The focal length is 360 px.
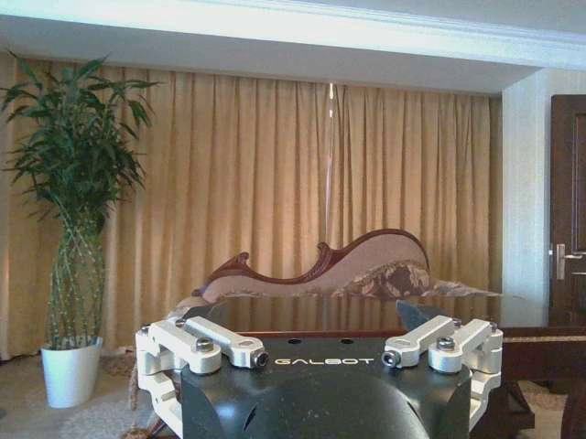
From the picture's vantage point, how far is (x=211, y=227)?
2988 mm

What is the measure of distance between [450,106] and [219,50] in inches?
85.09

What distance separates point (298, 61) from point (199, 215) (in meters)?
1.424

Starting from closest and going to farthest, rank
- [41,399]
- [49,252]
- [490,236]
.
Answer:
1. [41,399]
2. [49,252]
3. [490,236]

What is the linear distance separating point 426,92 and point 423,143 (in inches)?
18.60

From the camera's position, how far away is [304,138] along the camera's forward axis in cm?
311.6

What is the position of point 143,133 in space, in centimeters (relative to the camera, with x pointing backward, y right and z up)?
(-291.4, -122.9, 73.5)

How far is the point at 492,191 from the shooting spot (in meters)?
3.360

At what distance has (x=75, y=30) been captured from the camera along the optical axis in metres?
2.219

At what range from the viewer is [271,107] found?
3081 mm

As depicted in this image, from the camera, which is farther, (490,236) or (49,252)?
(490,236)

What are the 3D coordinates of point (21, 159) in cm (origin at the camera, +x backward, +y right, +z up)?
(-200.1, -153.1, 36.3)

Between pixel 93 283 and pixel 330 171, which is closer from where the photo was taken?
pixel 93 283

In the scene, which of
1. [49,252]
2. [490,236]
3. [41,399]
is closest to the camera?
[41,399]

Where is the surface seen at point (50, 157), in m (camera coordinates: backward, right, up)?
(-2.045, -1.396, 0.382)

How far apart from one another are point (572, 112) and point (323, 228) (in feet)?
6.361

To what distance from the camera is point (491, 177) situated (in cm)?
336.3

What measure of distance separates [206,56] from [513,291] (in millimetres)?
2896

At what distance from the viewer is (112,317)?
2855 mm

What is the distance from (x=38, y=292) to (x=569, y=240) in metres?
3.918

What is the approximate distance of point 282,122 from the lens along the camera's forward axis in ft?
10.143

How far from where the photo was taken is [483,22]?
243.6 centimetres

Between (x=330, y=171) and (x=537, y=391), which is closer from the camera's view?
(x=537, y=391)
